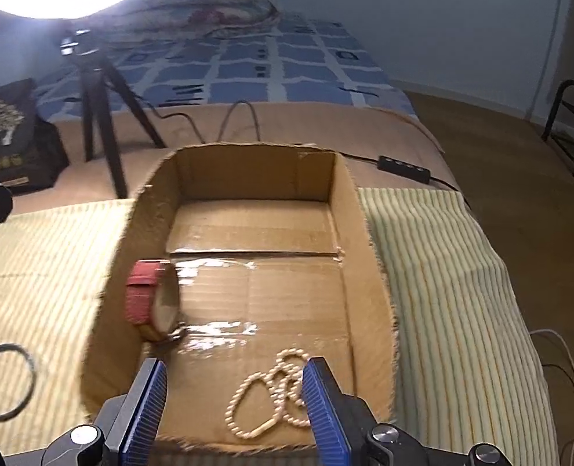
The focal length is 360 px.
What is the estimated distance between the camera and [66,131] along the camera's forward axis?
518mm

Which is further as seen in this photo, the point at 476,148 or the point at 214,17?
the point at 476,148

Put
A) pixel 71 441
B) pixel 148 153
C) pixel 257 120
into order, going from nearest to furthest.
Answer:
pixel 71 441 → pixel 148 153 → pixel 257 120

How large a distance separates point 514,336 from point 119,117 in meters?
0.630

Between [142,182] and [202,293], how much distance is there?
20.2cm

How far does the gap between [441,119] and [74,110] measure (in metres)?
1.378

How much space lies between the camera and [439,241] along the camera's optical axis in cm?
33.9

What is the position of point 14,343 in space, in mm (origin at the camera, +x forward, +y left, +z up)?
(228, 231, -90)

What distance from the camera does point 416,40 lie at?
1.434 metres

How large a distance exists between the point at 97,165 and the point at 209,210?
0.689 feet

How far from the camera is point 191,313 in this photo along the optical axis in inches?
10.28

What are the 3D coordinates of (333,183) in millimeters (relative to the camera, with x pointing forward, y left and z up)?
(347, -46, 49)

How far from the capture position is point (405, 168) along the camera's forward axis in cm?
42.6

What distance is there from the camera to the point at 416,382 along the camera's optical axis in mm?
235

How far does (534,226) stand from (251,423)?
1097 mm

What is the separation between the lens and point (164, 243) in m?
0.307

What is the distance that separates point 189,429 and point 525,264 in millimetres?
937

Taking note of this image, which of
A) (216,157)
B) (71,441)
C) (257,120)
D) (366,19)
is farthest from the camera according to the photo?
(366,19)

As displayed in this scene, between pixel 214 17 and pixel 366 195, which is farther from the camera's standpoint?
pixel 214 17

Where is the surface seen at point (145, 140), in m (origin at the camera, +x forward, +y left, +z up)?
(0.480, 0.200, 0.139)

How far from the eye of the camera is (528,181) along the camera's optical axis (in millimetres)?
1122

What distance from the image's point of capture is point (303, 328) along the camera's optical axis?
0.847 feet

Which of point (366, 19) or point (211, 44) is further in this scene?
point (366, 19)
